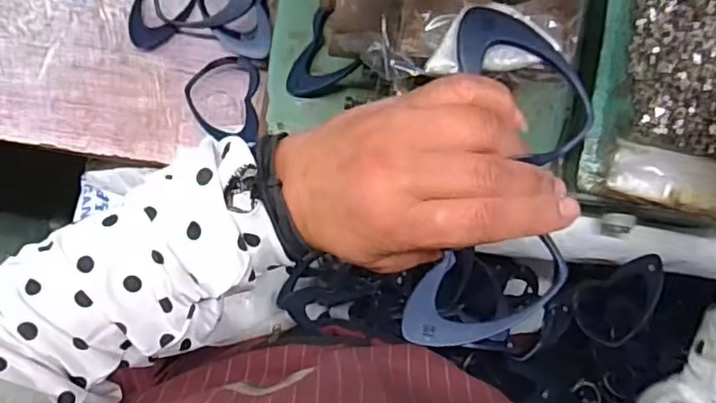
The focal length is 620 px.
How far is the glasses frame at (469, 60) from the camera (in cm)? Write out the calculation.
Edges: (512, 12), (458, 347)
True size ≈ 14.7 cm
Size in the image = √((512 - 458)² + (347 - 12)²) = 339 px
Depth = focal length · true size / size in the image = 620 · 14.7 / 339 = 26.9 cm
